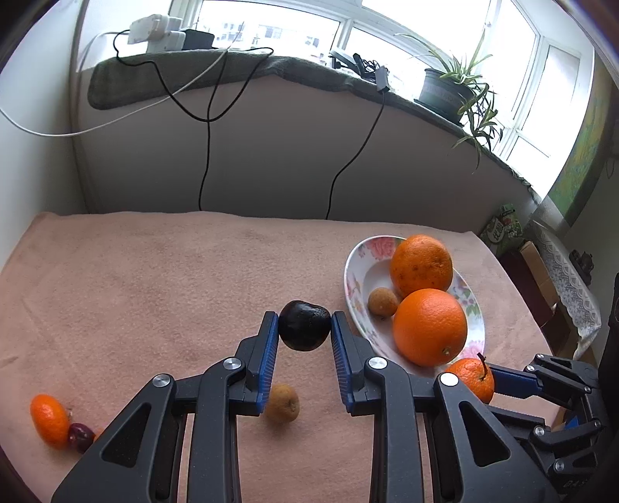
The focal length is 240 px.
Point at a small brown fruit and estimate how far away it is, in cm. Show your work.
Position in the image: (383, 303)
Opposite edges: (376, 316), (388, 288)
Span in pixels = √((388 - 376)² + (316 - 288)²) = 30 px
Real span ≈ 2.8 cm
Distance from the camera = focal length × real span / span in pixels = 240 × 2.8 / 30 = 22.4 cm
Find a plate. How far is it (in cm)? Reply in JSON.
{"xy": [358, 271], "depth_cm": 22.5}
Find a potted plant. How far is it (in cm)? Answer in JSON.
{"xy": [457, 93], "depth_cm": 36.4}
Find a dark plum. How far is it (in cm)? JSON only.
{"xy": [305, 325], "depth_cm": 11.1}
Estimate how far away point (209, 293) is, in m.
0.193
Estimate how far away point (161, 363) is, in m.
0.140
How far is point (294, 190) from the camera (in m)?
0.421
